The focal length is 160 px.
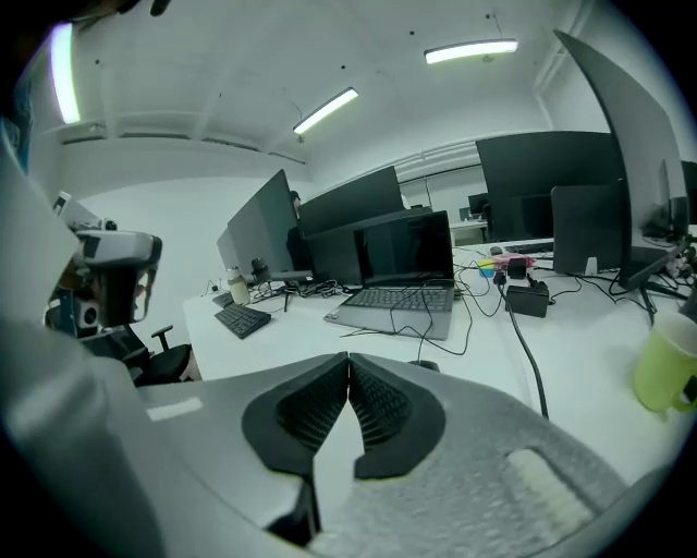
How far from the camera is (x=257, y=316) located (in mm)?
519

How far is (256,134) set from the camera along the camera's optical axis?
2.401 m

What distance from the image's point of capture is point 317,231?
89.1 cm

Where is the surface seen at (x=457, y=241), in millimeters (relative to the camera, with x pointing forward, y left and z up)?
(2565, -1938, 578)

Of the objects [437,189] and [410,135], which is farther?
[437,189]

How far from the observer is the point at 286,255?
1.798ft

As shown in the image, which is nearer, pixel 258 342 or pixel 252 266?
pixel 258 342

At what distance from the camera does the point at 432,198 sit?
2.759 m

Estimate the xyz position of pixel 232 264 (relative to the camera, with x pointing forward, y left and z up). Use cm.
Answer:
(101.9, 81.5, 6.9)

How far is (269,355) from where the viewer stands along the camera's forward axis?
1.095 feet

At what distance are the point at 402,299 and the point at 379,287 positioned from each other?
13.8 centimetres

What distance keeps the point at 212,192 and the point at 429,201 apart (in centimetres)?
380.2

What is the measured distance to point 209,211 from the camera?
6.583 feet

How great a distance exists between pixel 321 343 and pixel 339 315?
10.9cm

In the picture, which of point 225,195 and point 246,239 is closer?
point 246,239

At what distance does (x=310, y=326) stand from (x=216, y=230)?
267.2 centimetres

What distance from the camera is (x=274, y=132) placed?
249.7cm

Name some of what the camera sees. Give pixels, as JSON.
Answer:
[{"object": "mouse", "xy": [427, 366]}]
